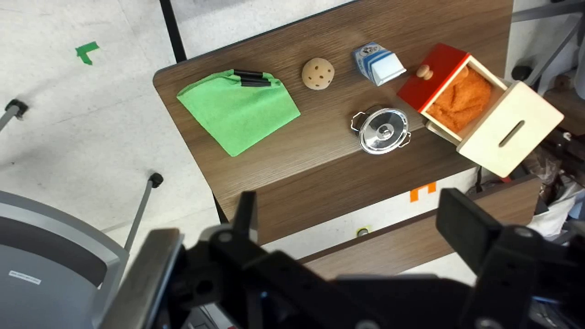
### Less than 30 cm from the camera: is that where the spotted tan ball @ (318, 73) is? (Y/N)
N

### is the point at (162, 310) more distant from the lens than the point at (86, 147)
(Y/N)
N

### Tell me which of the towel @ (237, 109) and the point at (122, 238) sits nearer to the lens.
towel @ (237, 109)

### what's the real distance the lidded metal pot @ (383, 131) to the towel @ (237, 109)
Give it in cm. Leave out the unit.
27.0

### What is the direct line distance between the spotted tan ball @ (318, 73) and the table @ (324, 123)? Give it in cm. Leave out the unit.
13.6

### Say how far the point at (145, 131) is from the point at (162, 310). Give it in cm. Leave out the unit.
134.4

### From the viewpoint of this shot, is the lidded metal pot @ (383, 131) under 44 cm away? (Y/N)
N

